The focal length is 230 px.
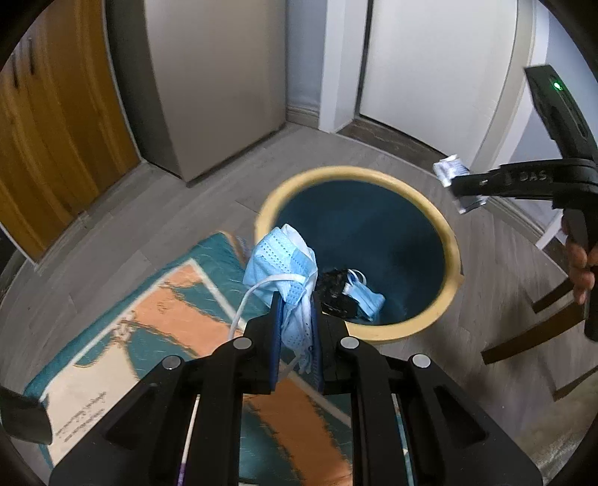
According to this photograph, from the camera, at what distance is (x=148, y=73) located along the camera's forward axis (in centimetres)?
38.2

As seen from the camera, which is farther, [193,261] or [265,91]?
[265,91]

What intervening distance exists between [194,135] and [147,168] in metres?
0.300

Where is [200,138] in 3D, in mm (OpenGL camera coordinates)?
(-304, 340, -629)

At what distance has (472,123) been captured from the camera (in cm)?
71.9

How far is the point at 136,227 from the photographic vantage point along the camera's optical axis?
60.7 cm

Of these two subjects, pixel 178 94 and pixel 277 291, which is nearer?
pixel 277 291

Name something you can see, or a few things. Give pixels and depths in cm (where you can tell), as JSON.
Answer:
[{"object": "bin", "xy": [450, 243], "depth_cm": 25.1}, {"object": "dark cup", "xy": [22, 418]}, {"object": "crumpled blue face mask", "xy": [282, 261], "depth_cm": 12.8}]

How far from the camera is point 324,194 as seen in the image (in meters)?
0.346

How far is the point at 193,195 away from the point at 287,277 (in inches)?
26.85

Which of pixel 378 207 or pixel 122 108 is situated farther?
pixel 122 108

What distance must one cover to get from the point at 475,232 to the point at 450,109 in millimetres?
620

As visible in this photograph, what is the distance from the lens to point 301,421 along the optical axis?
164 mm

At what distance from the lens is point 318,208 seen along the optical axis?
0.356 metres

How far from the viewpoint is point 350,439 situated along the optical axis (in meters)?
0.149

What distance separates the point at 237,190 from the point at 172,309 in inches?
21.25

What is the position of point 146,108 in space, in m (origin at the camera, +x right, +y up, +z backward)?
(-0.463, 0.423, -0.502)

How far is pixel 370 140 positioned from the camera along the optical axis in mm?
948
